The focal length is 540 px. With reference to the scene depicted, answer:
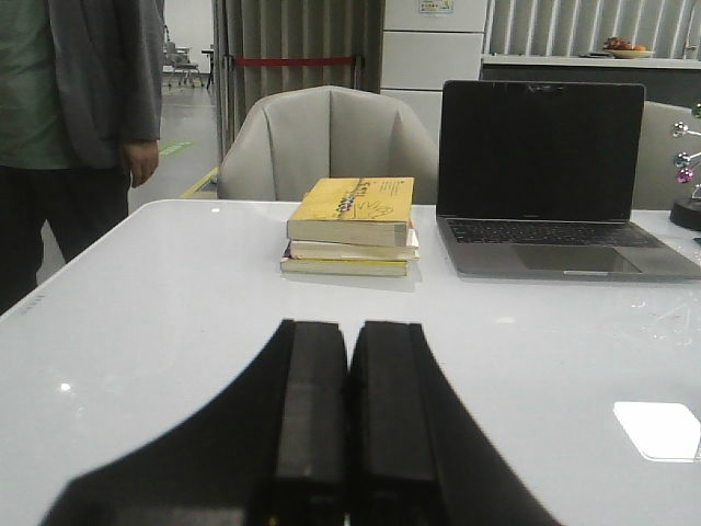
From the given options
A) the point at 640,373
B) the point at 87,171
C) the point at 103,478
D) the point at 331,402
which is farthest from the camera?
the point at 87,171

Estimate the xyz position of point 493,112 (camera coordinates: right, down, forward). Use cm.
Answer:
(21.3, -18.9, 80.6)

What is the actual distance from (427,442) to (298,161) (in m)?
1.133

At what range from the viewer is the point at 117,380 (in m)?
0.440

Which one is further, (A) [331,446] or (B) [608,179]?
(B) [608,179]

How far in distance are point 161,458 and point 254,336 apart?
0.449m

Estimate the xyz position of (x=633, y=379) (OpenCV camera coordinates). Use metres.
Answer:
(0.238, 0.119, 0.457)

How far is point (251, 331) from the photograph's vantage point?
0.517 metres

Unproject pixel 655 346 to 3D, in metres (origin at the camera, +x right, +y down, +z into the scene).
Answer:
(0.285, 0.101, 0.508)

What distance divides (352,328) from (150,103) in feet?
2.397

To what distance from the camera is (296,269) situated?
644mm

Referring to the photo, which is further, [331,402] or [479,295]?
[479,295]

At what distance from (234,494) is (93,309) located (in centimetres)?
55.4

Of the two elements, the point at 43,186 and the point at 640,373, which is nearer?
the point at 640,373

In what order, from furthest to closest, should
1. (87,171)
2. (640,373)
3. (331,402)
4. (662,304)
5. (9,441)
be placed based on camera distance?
1. (87,171)
2. (662,304)
3. (640,373)
4. (9,441)
5. (331,402)

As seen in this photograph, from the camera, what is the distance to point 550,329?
0.534 meters

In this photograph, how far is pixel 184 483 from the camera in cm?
6.3

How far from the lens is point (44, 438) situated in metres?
0.376

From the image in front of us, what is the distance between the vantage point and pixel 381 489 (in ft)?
0.229

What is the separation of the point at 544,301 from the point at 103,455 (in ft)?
1.466

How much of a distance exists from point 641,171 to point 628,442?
0.862m

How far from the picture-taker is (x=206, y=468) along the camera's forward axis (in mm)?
66

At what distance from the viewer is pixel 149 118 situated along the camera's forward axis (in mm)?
1044
